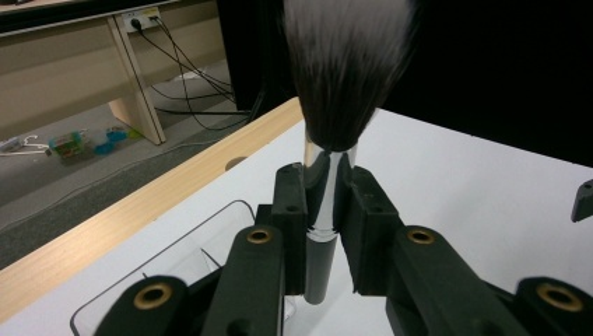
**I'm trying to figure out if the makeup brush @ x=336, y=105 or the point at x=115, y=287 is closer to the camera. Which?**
the makeup brush @ x=336, y=105

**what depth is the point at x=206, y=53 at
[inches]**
approx. 66.0 inches

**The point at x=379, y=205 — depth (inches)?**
approx. 3.1 inches

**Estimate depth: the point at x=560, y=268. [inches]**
approx. 11.6 inches

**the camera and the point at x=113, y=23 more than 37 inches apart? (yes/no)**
yes

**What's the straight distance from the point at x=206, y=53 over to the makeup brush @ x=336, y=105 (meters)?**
approx. 1.795 meters

